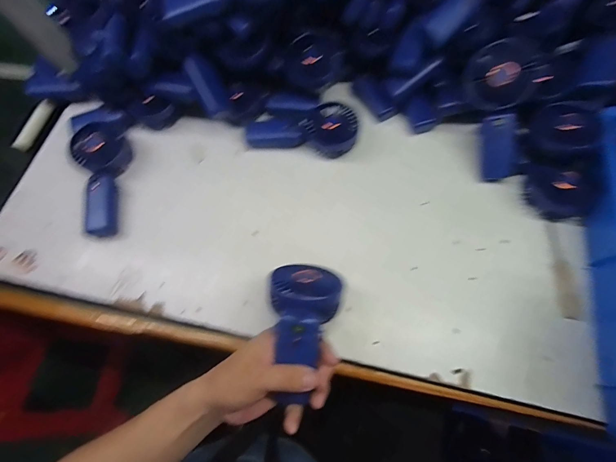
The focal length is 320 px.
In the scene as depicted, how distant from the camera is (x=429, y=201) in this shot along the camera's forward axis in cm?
48.1

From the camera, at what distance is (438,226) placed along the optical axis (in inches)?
18.47

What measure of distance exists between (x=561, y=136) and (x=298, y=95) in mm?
395

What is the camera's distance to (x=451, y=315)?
423 millimetres

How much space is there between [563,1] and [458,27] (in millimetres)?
140

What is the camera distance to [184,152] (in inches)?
21.04

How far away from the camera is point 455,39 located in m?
0.47

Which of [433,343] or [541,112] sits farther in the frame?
[541,112]

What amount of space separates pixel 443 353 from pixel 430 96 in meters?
0.39

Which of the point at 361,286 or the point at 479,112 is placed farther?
the point at 479,112

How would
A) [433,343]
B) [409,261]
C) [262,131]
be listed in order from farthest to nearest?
[262,131] → [409,261] → [433,343]

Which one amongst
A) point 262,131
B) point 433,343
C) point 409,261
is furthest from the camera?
point 262,131

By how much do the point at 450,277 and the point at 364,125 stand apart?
0.28 meters

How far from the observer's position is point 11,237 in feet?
1.58

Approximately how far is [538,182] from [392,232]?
0.22m

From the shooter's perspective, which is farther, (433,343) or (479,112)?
(479,112)

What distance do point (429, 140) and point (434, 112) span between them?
4.6cm

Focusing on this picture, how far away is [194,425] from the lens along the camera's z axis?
322 millimetres

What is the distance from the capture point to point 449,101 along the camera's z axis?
1.677 feet

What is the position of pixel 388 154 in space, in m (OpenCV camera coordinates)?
(0.131, -0.124, 0.518)

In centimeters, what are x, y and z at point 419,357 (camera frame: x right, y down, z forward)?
(14.3, 16.1, 40.6)

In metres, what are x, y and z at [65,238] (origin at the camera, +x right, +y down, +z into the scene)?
(-0.362, 0.012, 0.477)

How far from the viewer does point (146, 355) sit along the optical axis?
1036mm
